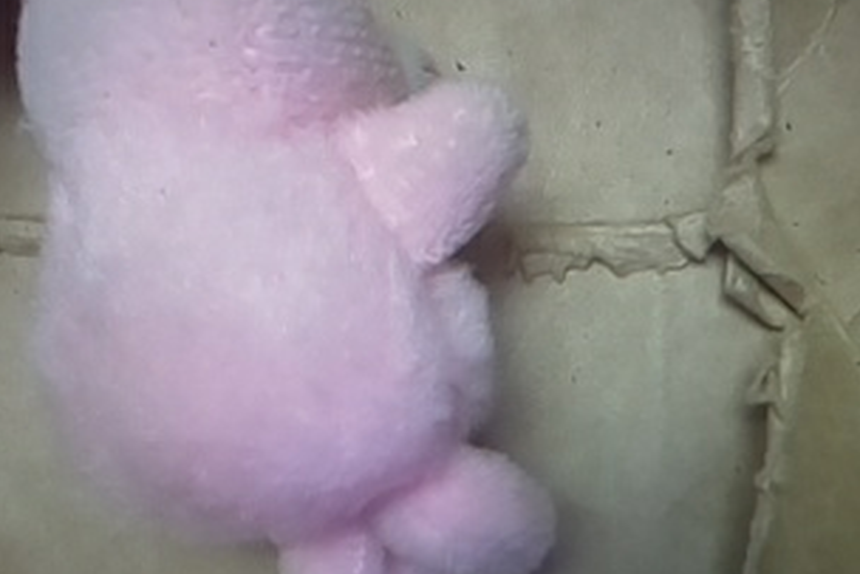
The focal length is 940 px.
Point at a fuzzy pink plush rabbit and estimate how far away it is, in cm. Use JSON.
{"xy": [267, 323], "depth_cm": 7.5}
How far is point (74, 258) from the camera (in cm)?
7.7
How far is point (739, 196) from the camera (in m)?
0.109
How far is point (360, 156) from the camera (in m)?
0.080
